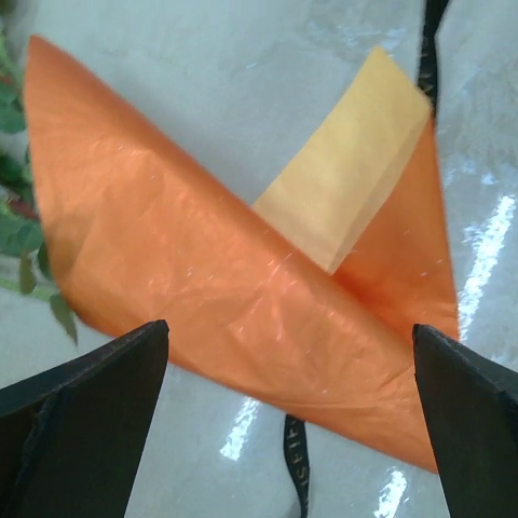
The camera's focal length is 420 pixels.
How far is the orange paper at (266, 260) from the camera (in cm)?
27.5
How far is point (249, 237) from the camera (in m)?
0.268
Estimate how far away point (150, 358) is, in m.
0.131
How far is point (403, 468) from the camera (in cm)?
29.9
